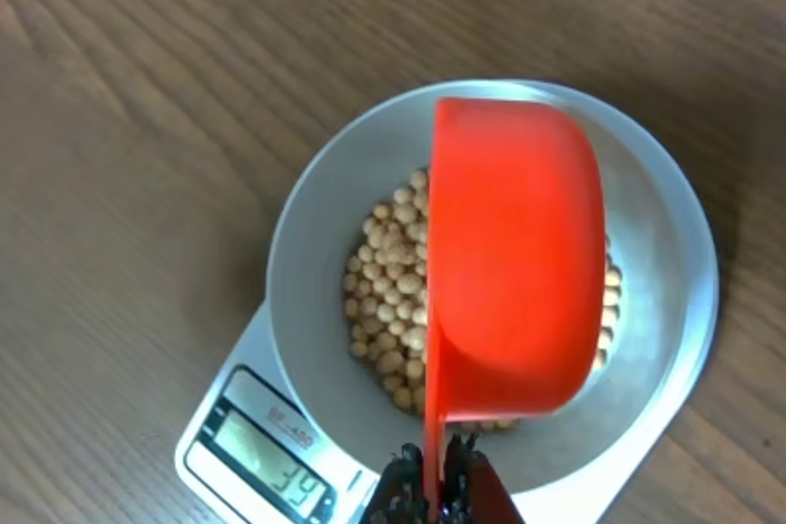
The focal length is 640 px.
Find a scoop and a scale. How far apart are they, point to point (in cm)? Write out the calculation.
Scoop: pixel (515, 262), depth ≈ 9.0 cm
Scale: pixel (274, 477), depth ≈ 26.0 cm
Difference in the image plane ≈ 11.0 cm
Depth difference = 26.0 − 9.0 = 17.0 cm
Straight-line distance = √(difference in the image plane² + depth difference²) = √(11.0² + 17.0²) = 20.2 cm
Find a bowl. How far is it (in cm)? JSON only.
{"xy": [361, 166], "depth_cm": 20.4}
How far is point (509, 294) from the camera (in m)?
0.09
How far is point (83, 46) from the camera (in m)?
0.32
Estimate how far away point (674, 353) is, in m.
0.17
